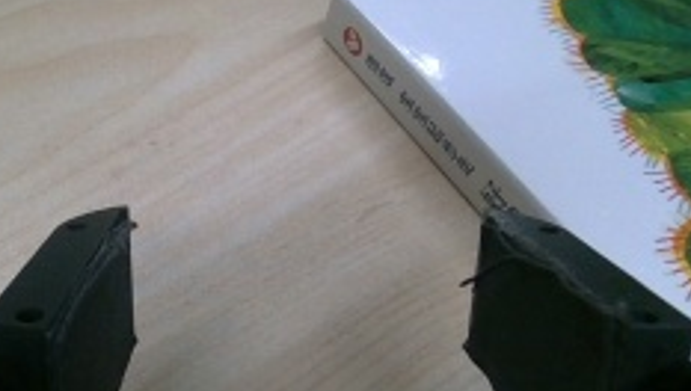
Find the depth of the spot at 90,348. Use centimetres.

Close to 7.1 centimetres.

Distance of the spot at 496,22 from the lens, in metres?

0.147 metres, roughly.

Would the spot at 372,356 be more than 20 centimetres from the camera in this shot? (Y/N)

N

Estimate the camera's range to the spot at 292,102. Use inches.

Its depth is about 5.7 inches.

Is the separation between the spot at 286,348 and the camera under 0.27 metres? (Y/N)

Y

